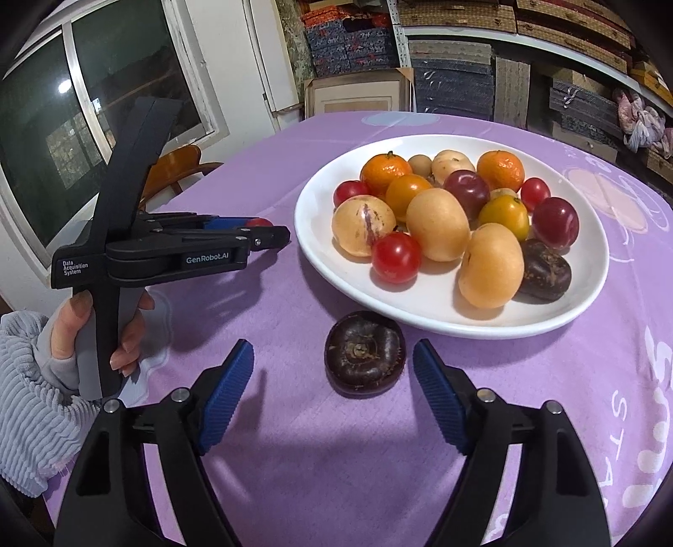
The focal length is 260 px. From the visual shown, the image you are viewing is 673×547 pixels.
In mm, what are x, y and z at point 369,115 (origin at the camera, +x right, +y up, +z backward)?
(87, 382, -518)

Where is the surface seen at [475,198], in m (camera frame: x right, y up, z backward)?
(0.103, 0.057, -0.159)

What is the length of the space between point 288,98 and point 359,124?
1.126 meters

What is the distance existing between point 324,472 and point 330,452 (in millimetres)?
11

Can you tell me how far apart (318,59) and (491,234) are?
1.671 meters

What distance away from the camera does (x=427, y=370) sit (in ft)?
0.298

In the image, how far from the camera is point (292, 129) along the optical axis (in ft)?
1.760

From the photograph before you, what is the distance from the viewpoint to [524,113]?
0.731 m

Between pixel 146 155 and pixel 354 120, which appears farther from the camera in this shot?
pixel 354 120

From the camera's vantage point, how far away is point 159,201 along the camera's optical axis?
0.921 meters

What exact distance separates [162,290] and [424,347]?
0.802 feet

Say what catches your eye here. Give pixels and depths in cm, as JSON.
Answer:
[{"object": "dark purple mangosteen", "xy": [365, 351], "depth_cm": 12.0}]

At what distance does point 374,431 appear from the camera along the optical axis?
0.364 feet

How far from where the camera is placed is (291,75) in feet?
3.825

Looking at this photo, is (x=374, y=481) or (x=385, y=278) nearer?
(x=374, y=481)

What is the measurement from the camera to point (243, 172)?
39.1cm

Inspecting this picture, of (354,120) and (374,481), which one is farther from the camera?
(354,120)

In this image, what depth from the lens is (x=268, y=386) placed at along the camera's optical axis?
0.139m
